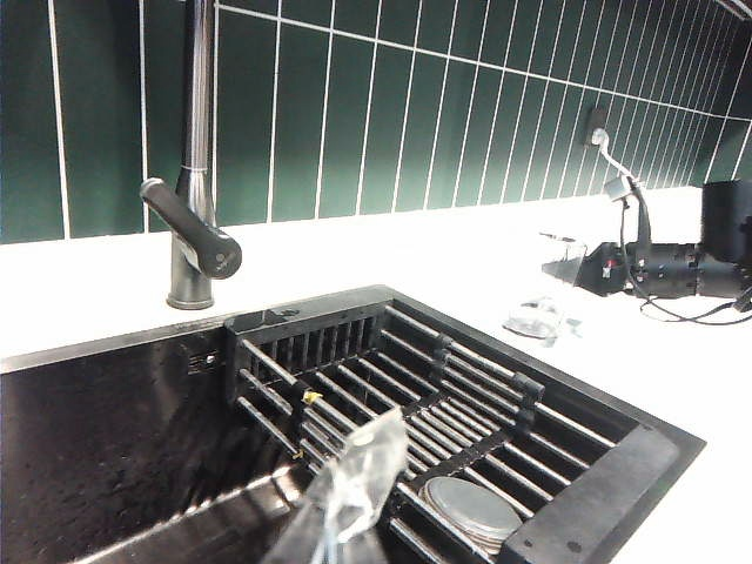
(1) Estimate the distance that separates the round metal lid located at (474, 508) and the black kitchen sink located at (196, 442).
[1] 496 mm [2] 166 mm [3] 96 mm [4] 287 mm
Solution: 4
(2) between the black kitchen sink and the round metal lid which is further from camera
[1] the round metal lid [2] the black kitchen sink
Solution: 2
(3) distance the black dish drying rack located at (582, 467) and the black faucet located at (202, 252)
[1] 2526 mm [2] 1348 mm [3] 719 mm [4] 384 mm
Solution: 4
